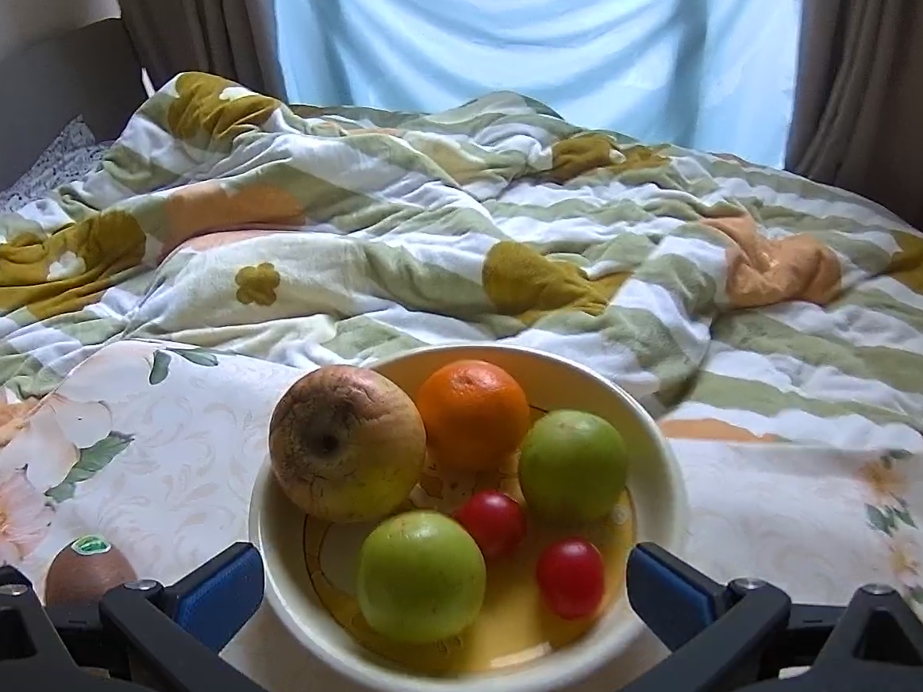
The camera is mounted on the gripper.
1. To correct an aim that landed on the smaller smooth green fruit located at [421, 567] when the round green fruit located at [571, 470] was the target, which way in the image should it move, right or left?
right
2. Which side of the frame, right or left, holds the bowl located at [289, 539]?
left
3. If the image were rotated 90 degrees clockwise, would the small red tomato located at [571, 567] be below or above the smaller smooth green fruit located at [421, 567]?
below
